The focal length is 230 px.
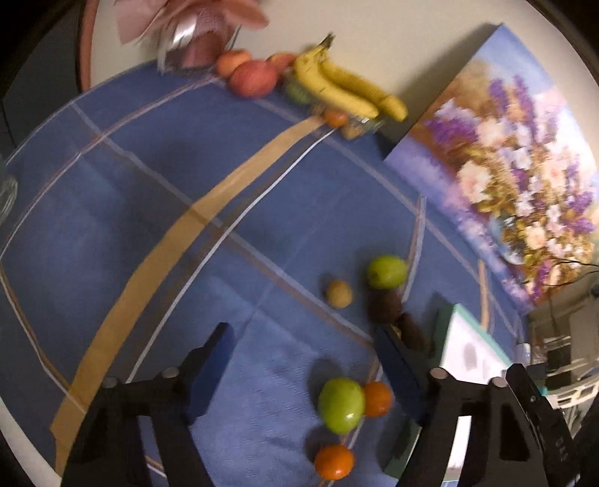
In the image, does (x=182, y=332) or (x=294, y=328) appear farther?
(x=294, y=328)

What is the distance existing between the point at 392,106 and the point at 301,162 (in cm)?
19.2

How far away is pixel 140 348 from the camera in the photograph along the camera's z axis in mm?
137

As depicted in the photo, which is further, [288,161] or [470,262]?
[470,262]

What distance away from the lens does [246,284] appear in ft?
0.63

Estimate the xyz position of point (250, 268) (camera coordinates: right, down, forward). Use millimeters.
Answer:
(-46, 4, 199)

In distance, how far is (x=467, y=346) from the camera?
27.4cm

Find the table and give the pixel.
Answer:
(157,210)

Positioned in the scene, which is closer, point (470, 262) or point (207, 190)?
point (207, 190)

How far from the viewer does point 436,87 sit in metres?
0.28

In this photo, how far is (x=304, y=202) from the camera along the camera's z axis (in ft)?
0.82

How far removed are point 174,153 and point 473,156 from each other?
44.6 cm

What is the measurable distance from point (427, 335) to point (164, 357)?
28.6 cm

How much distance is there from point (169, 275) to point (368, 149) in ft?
1.18

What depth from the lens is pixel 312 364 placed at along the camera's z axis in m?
0.19

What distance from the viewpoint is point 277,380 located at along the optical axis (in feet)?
0.56

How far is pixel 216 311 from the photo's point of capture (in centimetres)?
17.3

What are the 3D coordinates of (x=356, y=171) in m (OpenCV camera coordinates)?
(0.077, -0.134, 0.309)
